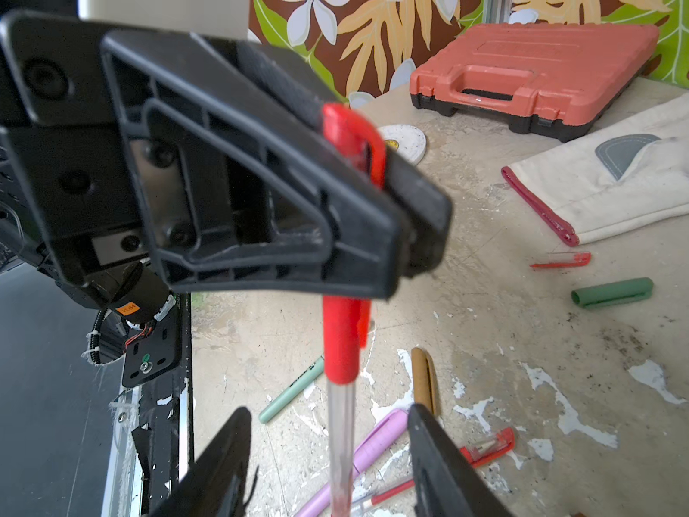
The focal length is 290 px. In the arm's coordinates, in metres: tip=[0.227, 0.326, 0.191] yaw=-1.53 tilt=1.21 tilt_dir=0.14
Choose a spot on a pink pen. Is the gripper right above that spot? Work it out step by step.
Pink pen: pixel (370, 442)
Spot straight below the gripper: (387, 489)
Gap right in the image ≈ -0.009 m
Gap up in the image ≈ 0.028 m
Image right, in the arm's axes = (cos(yaw), sin(yaw)) = (cos(-1.53), sin(-1.53)) = (0.041, -0.999)
Image up, in the arm's axes = (-sin(yaw), cos(yaw)) = (0.999, 0.041)
Move = gap right × image right + gap up × image up = -0.009 × (0.041, -0.999) + 0.028 × (0.999, 0.041) = (0.028, 0.010) m
New position = tip + move = (0.227, 0.326) + (0.028, 0.010) = (0.255, 0.336) m
Distance to move = √(0.028² + 0.010²) = 0.030 m
Lined up (within 0.02 m)? 0.030 ≥ 0.02, so no
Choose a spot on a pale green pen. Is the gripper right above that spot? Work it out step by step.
Pale green pen: pixel (293, 392)
Spot straight below the gripper: (387, 489)
Gap right in the image ≈ -0.081 m
Gap up in the image ≈ 0.071 m
Image right, in the arm's axes = (cos(yaw), sin(yaw)) = (cos(-1.53), sin(-1.53)) = (0.041, -0.999)
Image up, in the arm's axes = (-sin(yaw), cos(yaw)) = (0.999, 0.041)
Move = gap right × image right + gap up × image up = -0.081 × (0.041, -0.999) + 0.071 × (0.999, 0.041) = (0.068, 0.084) m
New position = tip + move = (0.227, 0.326) + (0.068, 0.084) = (0.295, 0.410) m
Distance to move = √(0.068² + 0.084²) = 0.108 m
Lined up (within 0.02 m)? 0.108 ≥ 0.02, so no
